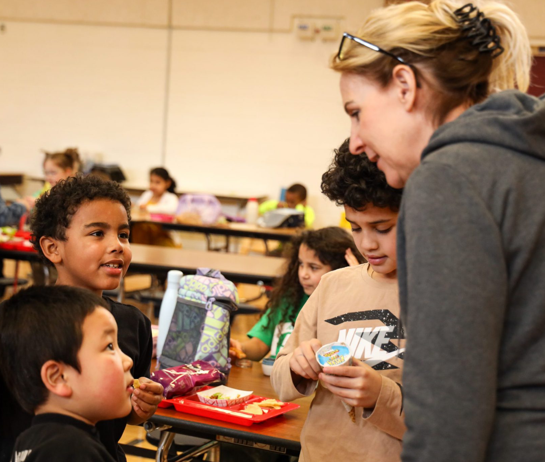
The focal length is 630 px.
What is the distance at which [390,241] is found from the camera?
5.19 ft

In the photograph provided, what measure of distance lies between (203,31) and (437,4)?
938cm

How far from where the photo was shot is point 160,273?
4212mm

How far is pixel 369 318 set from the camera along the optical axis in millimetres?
1603

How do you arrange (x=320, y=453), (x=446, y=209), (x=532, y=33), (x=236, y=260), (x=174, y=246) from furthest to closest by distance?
(x=532, y=33) > (x=174, y=246) > (x=236, y=260) > (x=320, y=453) > (x=446, y=209)

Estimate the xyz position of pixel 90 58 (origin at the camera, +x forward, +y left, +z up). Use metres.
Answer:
(10.36, 2.97, 2.83)

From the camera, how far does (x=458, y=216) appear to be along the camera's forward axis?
791 mm

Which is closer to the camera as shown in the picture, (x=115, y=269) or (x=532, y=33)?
(x=115, y=269)

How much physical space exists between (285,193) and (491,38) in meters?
8.63

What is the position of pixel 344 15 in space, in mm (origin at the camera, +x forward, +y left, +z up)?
(9373, -1062, 3198)

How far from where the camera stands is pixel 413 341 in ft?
2.67

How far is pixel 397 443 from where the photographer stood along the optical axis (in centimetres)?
151

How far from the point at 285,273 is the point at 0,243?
285 cm

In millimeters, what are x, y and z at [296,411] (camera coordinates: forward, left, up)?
(1991, -77, -565)

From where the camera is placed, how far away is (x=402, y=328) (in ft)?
5.14

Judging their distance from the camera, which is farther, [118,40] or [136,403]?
[118,40]

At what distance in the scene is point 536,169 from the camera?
2.76ft

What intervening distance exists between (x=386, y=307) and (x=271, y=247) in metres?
7.57

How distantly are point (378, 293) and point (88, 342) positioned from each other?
75cm

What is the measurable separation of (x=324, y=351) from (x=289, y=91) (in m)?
8.60

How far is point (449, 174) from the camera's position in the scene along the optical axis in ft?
2.65

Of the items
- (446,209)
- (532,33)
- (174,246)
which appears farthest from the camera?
(532,33)
